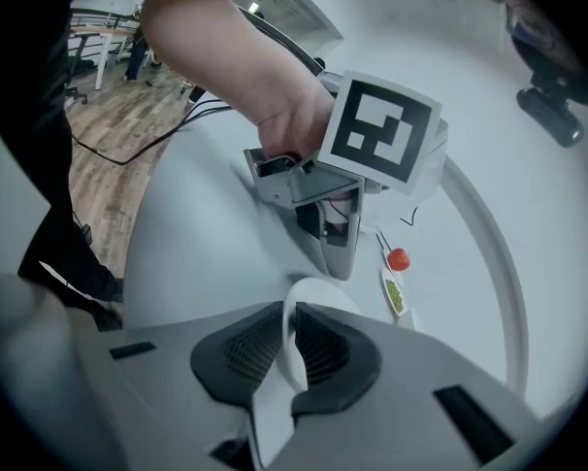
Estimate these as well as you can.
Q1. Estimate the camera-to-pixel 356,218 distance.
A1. about 5.0 inches

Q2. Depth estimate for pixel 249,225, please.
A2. about 5.9 inches

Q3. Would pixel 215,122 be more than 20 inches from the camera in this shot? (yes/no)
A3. no

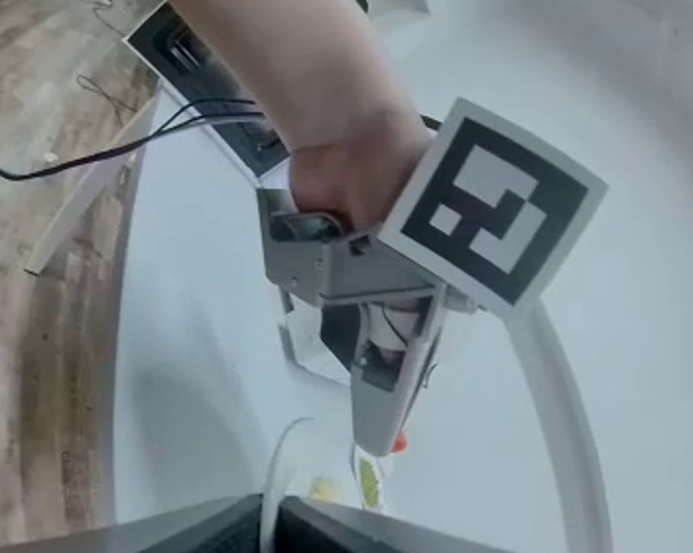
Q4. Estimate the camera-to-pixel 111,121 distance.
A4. about 53.7 inches

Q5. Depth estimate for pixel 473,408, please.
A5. about 50.3 inches

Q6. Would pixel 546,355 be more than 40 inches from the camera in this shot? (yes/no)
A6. yes

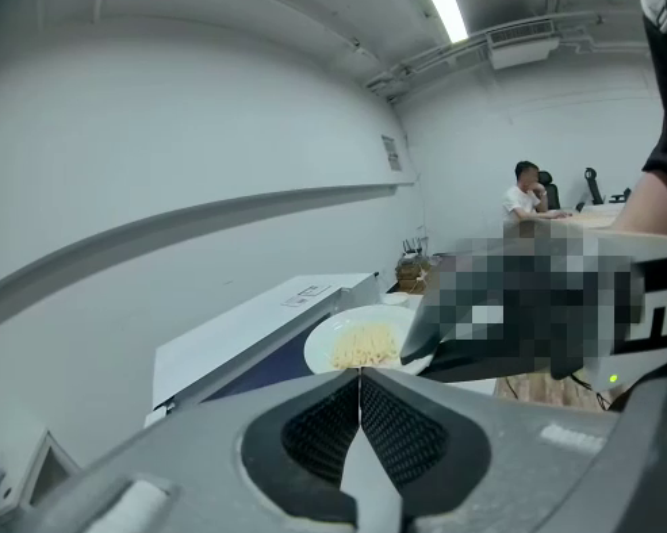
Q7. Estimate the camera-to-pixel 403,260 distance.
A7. about 112.0 inches

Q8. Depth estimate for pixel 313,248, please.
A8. about 72.1 inches

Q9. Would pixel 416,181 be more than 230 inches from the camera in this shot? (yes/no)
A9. no

